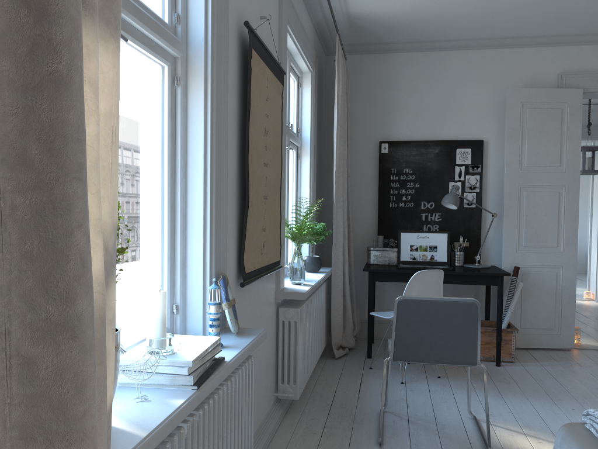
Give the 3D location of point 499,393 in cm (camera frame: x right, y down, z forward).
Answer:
(136, 109, 353)

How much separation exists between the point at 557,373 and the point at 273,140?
293 centimetres

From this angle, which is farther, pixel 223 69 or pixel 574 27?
pixel 574 27

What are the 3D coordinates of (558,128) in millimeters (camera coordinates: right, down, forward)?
(2310, -934, 4607)

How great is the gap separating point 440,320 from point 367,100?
2.93 metres

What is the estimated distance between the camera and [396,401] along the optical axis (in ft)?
11.0

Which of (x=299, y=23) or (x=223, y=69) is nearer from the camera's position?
(x=223, y=69)

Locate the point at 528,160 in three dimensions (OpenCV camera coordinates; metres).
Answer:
(2.05, -0.66, 4.62)

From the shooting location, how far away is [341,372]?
3989 mm

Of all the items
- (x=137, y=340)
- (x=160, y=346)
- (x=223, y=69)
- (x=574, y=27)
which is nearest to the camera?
(x=160, y=346)

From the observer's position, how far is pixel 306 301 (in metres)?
3.30

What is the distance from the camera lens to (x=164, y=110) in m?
1.79

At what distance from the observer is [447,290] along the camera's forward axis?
4.93 m

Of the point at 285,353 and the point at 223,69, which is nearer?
the point at 223,69

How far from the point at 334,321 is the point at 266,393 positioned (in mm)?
1541

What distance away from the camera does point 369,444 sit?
8.94 feet

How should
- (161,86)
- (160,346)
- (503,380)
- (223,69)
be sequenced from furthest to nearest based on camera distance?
(503,380)
(223,69)
(161,86)
(160,346)

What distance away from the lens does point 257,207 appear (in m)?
2.44

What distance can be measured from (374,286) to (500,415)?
1.87 metres

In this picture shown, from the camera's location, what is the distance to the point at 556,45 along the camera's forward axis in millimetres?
4676

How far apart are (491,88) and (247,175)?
3.41m

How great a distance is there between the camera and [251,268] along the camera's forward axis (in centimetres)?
239

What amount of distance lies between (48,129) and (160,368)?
2.90ft
